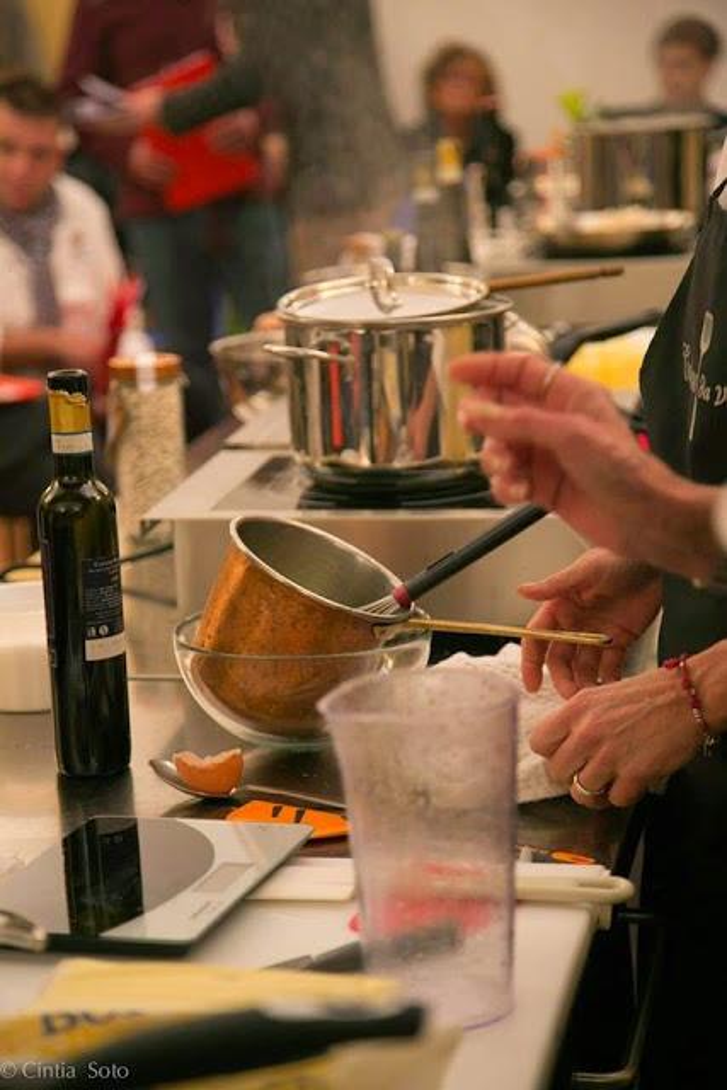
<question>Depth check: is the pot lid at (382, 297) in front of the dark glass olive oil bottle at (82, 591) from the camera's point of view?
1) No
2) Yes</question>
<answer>1</answer>
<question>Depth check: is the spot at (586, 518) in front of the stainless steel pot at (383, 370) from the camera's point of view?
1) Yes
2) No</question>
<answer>1</answer>
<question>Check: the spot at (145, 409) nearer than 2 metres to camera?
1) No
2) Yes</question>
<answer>1</answer>
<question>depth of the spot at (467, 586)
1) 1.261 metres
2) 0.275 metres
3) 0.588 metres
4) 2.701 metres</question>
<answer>4</answer>
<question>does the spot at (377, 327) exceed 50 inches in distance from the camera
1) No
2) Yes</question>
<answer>2</answer>
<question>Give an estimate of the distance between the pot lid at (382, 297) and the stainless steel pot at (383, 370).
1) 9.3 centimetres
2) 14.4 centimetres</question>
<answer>1</answer>
